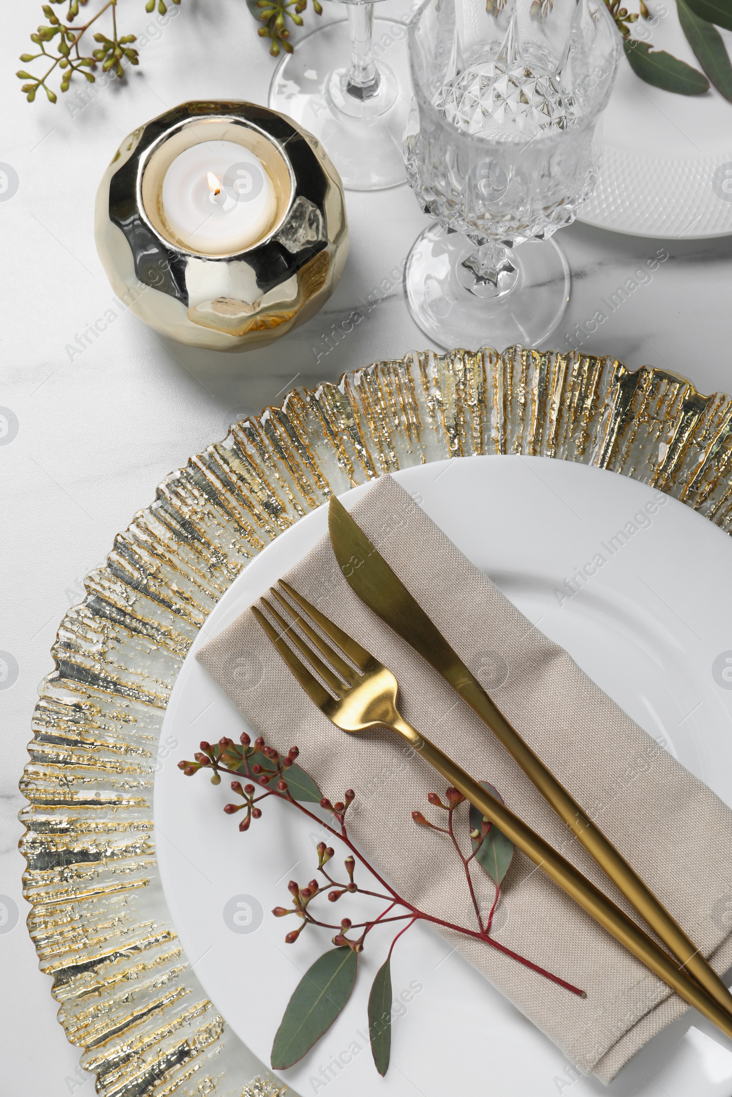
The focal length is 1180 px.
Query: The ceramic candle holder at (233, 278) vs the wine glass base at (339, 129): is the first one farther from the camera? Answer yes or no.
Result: No
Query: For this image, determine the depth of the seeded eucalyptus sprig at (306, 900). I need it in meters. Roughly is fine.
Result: Approx. 0.36 metres
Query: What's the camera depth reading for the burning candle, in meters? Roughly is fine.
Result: Approx. 0.41 metres
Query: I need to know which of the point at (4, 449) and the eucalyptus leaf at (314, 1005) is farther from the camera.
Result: The point at (4, 449)
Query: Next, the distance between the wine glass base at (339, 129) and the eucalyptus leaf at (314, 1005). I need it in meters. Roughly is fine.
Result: Approx. 0.33 metres
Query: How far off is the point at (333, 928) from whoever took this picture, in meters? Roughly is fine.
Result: Approx. 0.37 metres
